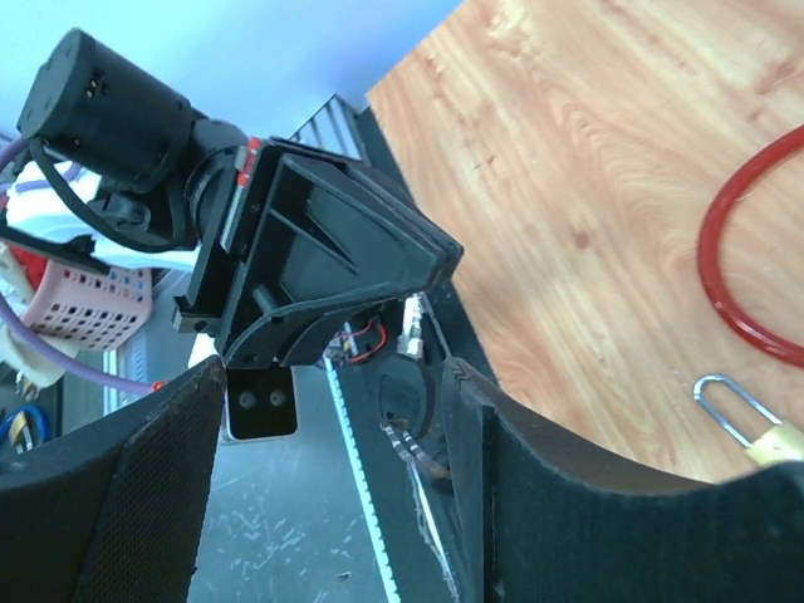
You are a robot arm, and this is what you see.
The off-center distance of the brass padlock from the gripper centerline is 0.252 metres to the right.
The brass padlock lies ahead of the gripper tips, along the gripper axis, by 0.054 metres.
